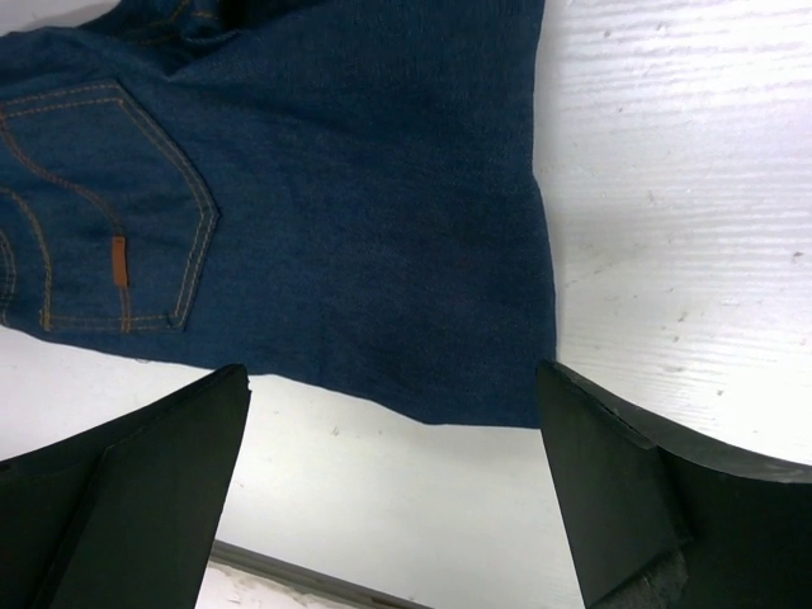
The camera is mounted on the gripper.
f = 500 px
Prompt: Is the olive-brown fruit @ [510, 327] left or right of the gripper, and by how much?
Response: no olive-brown fruit in this image

